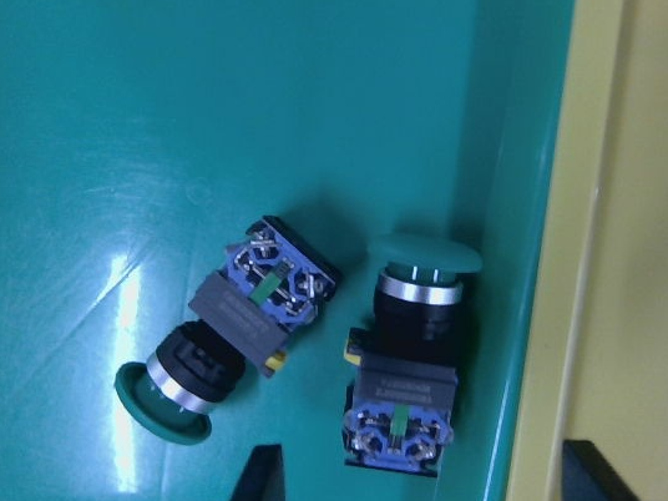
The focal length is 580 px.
Would you say the green tray at 166,101 is left or right of the gripper?
Left
From the tips of the fingers, how far forward along the approach axis is the green tray at 166,101?
6.1 centimetres
